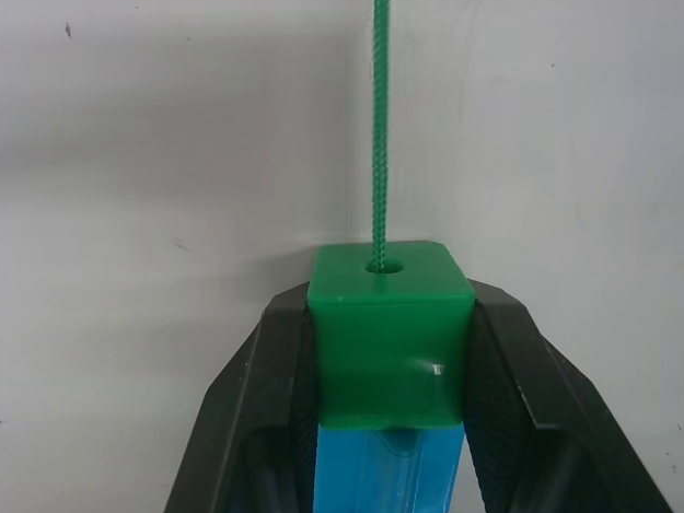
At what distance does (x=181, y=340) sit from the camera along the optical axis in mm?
104

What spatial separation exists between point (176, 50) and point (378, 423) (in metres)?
0.080

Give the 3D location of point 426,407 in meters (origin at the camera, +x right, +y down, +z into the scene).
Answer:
(0.015, 0.028, 0.080)

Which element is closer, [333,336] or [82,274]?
[333,336]

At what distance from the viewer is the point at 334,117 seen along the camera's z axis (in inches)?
3.37

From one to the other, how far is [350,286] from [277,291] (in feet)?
0.093

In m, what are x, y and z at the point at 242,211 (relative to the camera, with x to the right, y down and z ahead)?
(-0.021, -0.010, 0.093)

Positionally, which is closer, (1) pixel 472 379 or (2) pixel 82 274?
(1) pixel 472 379

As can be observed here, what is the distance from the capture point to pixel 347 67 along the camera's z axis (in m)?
0.082

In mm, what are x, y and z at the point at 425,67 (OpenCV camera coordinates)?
(16, -36, 82)

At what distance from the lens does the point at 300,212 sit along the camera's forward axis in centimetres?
9.3

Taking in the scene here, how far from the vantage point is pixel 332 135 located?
0.087 meters

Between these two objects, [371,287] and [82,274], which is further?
[82,274]

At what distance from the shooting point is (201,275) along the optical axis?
0.098 m

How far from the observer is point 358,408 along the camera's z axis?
8.0cm

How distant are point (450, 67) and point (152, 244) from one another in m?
0.072

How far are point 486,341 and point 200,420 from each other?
44 millimetres

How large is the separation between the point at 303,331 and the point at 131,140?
54mm

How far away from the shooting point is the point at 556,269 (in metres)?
0.098

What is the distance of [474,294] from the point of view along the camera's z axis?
0.241 feet

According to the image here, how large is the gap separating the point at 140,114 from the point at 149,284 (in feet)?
0.123
